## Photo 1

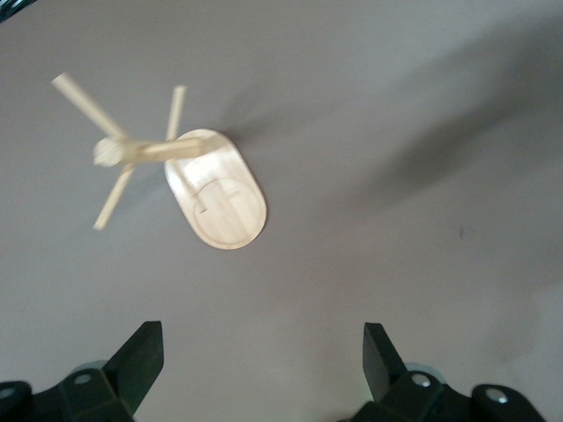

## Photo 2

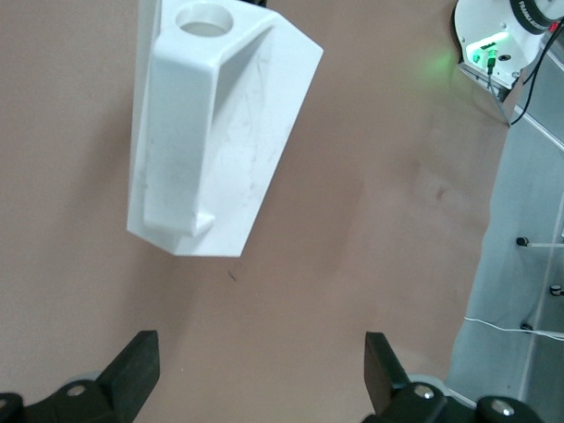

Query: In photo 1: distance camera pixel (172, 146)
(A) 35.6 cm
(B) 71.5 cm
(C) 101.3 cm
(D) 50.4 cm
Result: A
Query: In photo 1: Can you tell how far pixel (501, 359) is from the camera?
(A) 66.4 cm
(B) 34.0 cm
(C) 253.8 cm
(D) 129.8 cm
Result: A
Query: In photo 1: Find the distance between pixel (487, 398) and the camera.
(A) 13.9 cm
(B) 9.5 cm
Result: B
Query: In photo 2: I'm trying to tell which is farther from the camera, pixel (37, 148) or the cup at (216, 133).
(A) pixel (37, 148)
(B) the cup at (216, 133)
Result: A
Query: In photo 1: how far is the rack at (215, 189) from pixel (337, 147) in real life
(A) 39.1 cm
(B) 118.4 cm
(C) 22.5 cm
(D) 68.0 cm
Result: C
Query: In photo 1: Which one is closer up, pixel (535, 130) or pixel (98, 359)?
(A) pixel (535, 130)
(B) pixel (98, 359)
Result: A
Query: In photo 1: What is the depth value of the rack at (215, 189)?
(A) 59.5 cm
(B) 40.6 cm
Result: A
